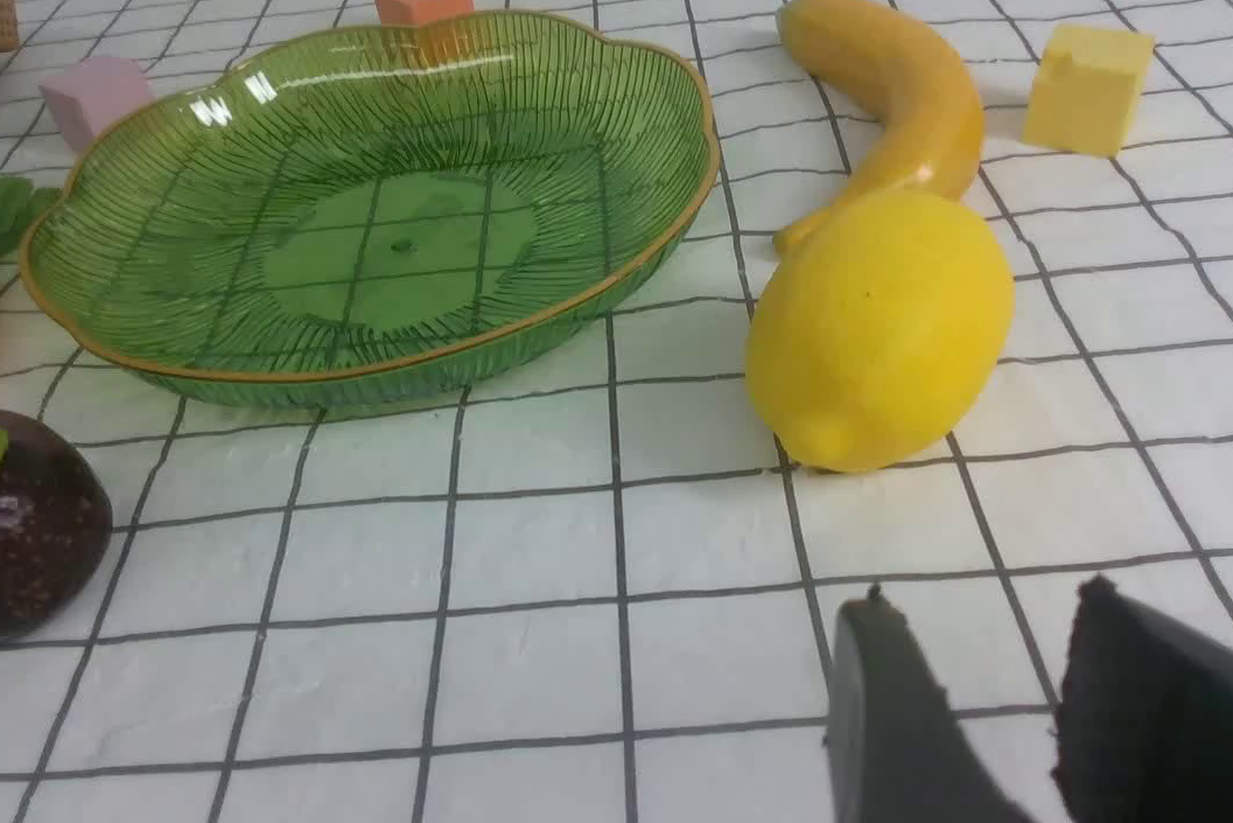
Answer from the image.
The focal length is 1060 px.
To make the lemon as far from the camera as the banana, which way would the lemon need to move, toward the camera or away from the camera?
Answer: Away from the camera
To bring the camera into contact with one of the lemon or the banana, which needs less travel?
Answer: The lemon
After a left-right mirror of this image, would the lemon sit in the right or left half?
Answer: Left
